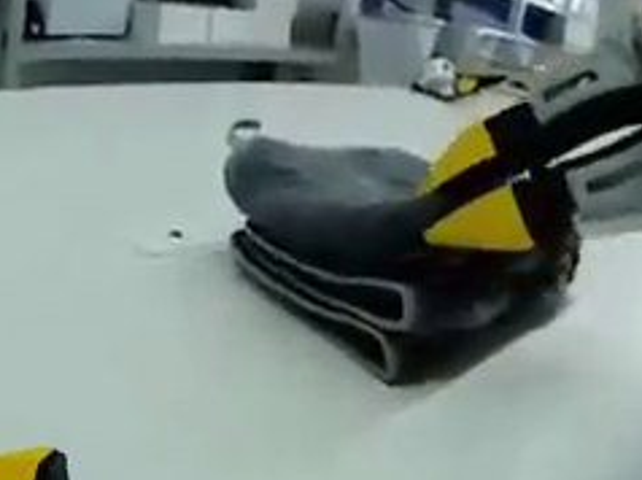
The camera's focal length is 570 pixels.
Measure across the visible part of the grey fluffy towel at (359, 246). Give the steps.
Real span ≈ 20.1 cm
Endpoints: (226, 180), (521, 327)
Apparent span = √((521 − 226)² + (327 − 180)²) = 330 px
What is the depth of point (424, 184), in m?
0.27
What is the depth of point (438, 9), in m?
4.00
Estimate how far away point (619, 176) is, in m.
0.22
